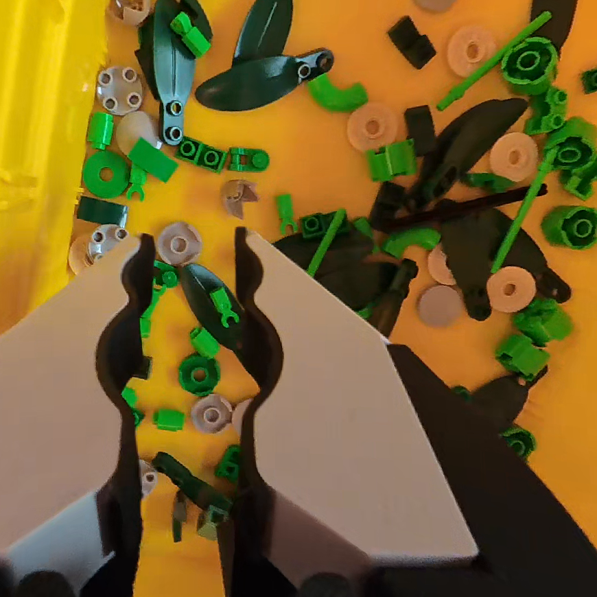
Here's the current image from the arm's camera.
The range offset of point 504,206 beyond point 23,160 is 99 millimeters.
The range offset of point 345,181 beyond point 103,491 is 135 millimeters.
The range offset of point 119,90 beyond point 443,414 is 86 millimeters.
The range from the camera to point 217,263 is 196 millimeters.
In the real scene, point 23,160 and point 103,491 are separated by 88 millimeters, point to point.
